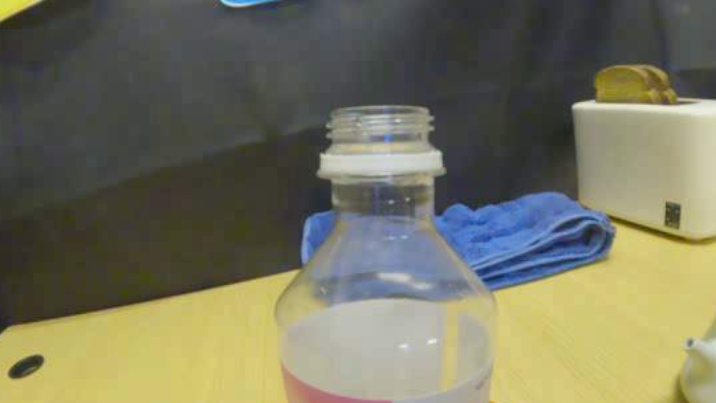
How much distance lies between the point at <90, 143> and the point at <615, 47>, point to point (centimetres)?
~73.7 centimetres
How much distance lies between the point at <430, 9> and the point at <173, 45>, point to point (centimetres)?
~30.8 centimetres
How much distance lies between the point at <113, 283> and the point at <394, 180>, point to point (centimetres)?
~53.8 centimetres
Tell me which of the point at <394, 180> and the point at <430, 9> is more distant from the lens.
the point at <430, 9>
